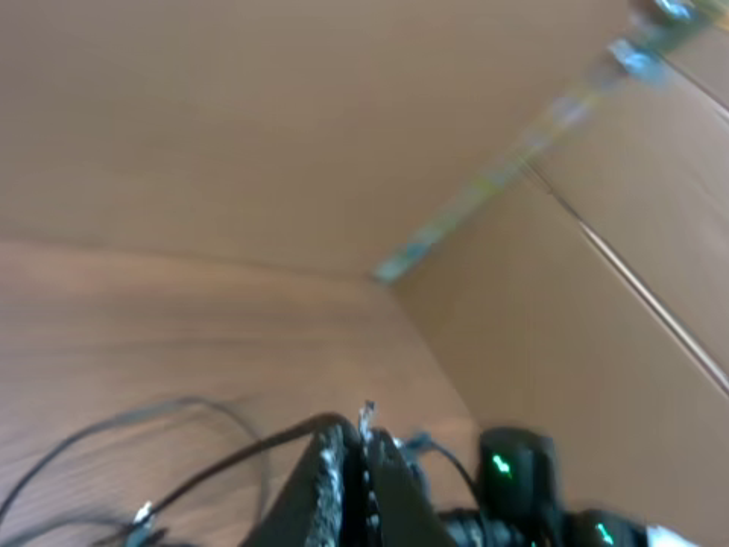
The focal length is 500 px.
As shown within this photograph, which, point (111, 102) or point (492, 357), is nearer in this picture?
point (111, 102)

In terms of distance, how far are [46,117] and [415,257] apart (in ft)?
2.804

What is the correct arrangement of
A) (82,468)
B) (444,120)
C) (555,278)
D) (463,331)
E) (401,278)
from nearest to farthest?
1. (82,468)
2. (444,120)
3. (555,278)
4. (463,331)
5. (401,278)

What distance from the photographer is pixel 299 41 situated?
585 millimetres

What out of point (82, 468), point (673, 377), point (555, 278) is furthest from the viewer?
point (555, 278)

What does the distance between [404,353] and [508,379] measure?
0.759ft

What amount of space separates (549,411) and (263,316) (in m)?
0.625

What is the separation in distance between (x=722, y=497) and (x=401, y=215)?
77.0 centimetres

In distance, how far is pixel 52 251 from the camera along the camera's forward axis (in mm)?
602

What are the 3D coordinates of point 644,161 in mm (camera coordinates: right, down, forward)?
(548, -218, 963)

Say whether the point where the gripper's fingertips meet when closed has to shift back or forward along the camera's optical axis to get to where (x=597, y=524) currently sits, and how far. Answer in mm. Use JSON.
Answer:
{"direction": "forward", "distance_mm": 309}

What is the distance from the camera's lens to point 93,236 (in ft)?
2.148

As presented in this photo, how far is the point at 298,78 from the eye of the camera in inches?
24.69

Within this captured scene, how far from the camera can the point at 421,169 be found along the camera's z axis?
935 mm

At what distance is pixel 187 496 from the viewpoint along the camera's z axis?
1.690 ft

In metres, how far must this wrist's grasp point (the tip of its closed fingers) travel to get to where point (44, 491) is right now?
0.461

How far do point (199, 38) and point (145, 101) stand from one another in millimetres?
94

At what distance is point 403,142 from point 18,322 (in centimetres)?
60.6

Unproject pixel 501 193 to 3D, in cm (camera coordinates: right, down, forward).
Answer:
(31.1, -18.0, 111.9)

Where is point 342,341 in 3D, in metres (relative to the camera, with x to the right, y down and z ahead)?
(-0.041, 0.127, 0.930)

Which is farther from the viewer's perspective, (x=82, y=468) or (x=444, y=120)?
(x=444, y=120)

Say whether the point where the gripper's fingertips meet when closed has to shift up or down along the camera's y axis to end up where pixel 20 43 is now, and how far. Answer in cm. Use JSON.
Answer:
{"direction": "up", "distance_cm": 24.3}

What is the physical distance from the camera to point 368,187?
0.893 m

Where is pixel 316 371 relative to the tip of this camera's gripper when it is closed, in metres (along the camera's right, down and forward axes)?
(-0.077, 0.127, 0.717)

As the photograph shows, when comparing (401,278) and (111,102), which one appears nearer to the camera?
(111,102)

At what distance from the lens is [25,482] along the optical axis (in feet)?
1.377

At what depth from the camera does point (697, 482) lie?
87.5cm
